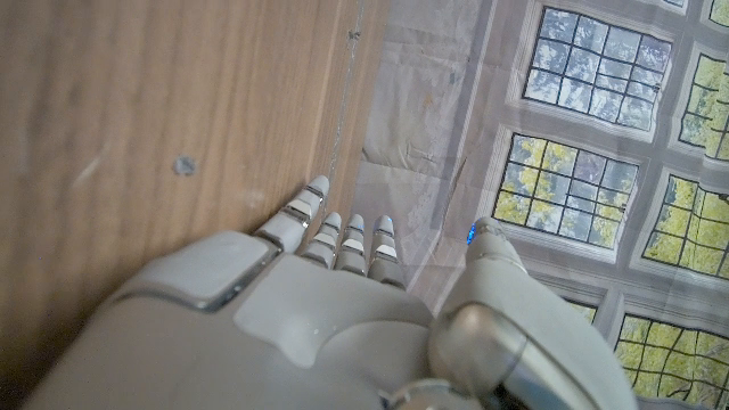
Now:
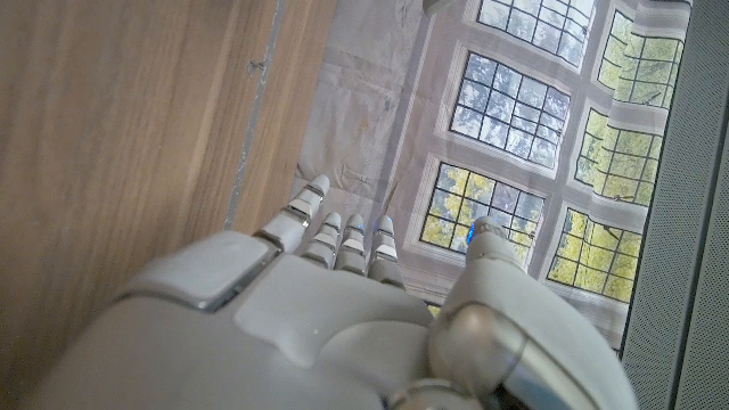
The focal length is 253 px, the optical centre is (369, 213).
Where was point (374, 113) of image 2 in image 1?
[438, 88]
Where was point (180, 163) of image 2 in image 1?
[309, 128]
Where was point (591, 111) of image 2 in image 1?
[701, 57]
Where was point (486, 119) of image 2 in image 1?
[566, 80]
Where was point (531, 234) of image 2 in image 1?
[622, 207]
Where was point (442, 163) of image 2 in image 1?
[515, 134]
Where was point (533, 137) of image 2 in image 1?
[623, 96]
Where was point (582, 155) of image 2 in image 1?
[689, 111]
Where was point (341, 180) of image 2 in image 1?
[406, 160]
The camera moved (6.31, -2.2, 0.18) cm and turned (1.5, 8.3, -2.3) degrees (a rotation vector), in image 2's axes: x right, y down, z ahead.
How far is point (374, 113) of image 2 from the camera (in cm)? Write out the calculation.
In image 1: (438, 88)
Lens distortion: small, but non-square pixels can throw off triangulation
Depth ≈ 53.5 cm
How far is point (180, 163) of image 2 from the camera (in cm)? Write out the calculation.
In image 1: (309, 128)
Lens distortion: small
Corrected for the turn = (309, 128) rotated by (-1.5, -8.3, 2.3) degrees = (273, 128)
Disparity in x = 273 - 180 = 93 px
Pixels from centre = 273 - 369 = -96 px
Depth = (focal length × move right - pixels from centre × move ahead) / disparity = (253 × 6.31 - (-96) × 0.18) / 93 = (1596.43 - (-17.28)) / 93 = 1613.71 / 93 = 17.4 cm
